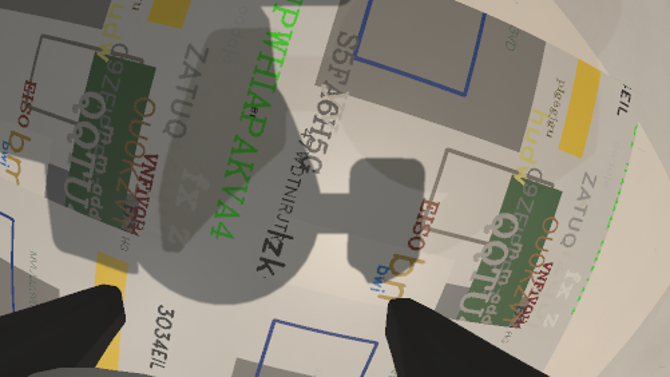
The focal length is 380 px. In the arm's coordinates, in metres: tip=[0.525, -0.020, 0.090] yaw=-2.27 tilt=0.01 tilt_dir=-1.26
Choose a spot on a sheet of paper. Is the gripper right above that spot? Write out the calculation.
Sheet of paper: pixel (276, 163)
Spot straight below the gripper: (258, 282)
Gap right in the image ~ 0.007 m
Gap up in the image ~ 0.045 m
Image right, in the arm's axes = (cos(yaw), sin(yaw)) = (cos(-2.27), sin(-2.27)) = (-0.644, -0.765)
Image up, in the arm's axes = (-sin(yaw), cos(yaw)) = (0.765, -0.644)
Move = gap right * image right + gap up * image up = 0.007 * (-0.644, -0.765) + 0.045 * (0.765, -0.644) = (0.030, -0.034) m
New position = tip + move = (0.525, -0.020) + (0.030, -0.034) = (0.555, -0.054) m
Length of the move = sqrt(0.030**2 + (-0.034)**2) = 0.045 m
Lined up (within 0.02 m)? 0.045 >= 0.02, so no
